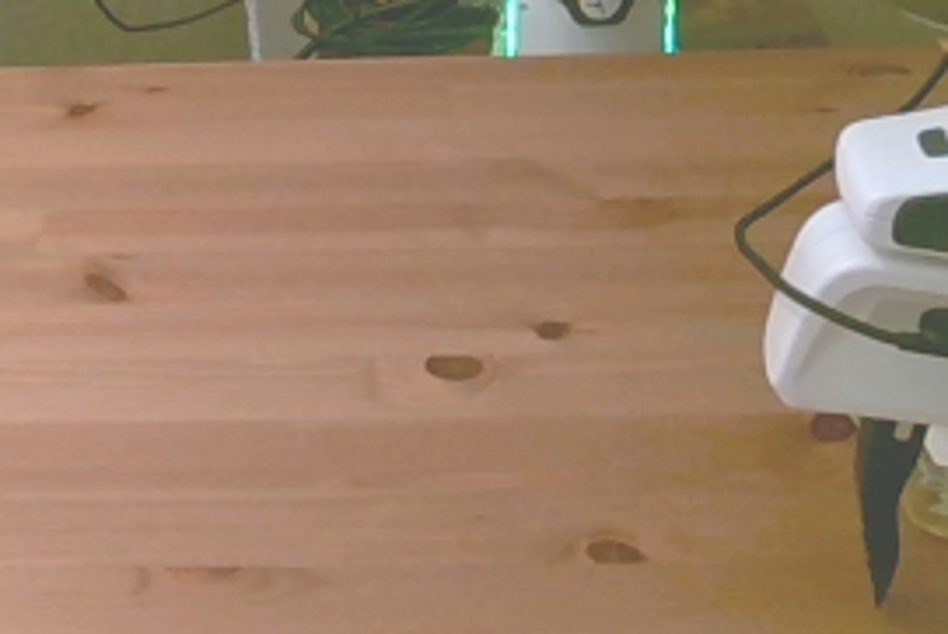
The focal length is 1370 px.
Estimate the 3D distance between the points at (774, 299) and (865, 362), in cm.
4.0
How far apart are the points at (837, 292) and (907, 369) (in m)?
0.044
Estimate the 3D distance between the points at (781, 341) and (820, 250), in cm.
4.0
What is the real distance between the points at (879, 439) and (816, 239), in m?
0.091
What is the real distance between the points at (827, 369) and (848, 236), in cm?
5.7
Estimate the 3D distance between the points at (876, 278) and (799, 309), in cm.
2.9
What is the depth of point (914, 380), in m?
0.510
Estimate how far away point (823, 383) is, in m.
0.517
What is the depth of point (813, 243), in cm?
50.2
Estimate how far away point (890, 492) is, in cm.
54.1
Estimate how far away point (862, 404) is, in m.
0.527
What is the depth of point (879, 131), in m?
0.507
